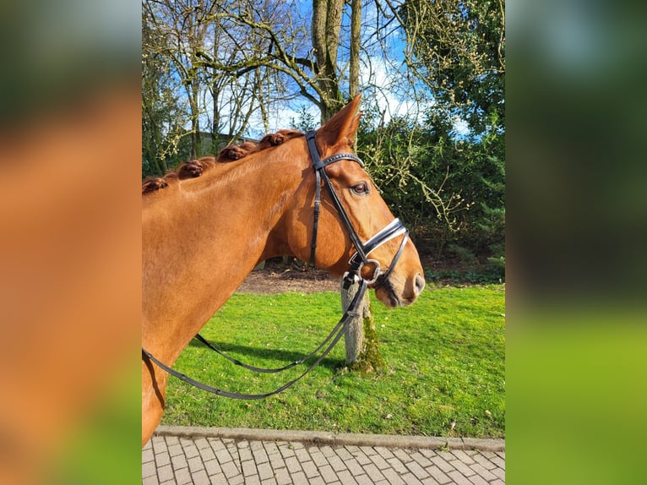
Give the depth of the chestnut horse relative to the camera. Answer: Approx. 1.38 m.
